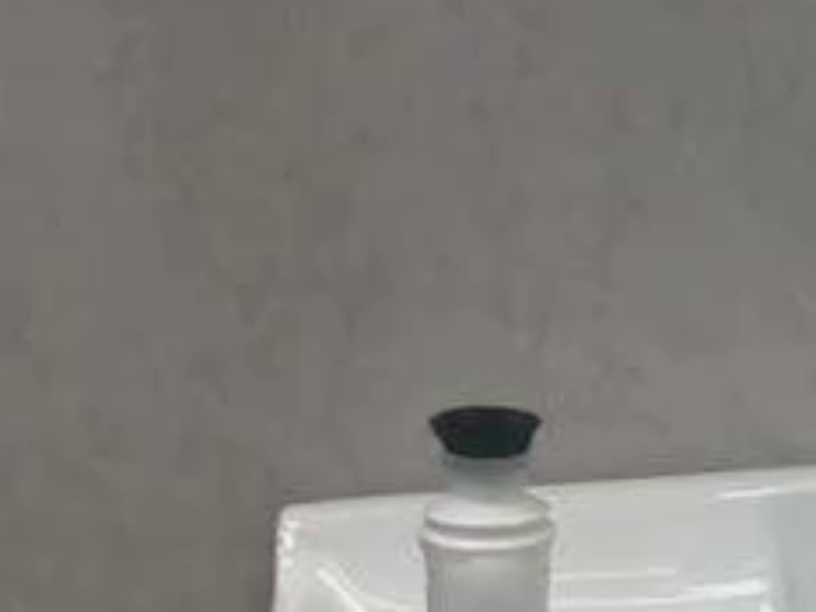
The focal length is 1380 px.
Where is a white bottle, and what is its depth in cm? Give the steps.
Pixel: (488, 533)
Endpoints: (422, 540), (551, 540)
Size in the image = 551 − 422 = 129 px
Physical size ≈ 3.6 cm
Distance from the camera = focal length × physical size ÷ size in the image = 1380 × 3.6 ÷ 129 = 38.5 cm
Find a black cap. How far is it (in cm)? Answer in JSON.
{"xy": [481, 428], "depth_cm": 38.7}
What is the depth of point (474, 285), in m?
0.584
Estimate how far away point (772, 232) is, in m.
0.573
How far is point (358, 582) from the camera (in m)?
0.583
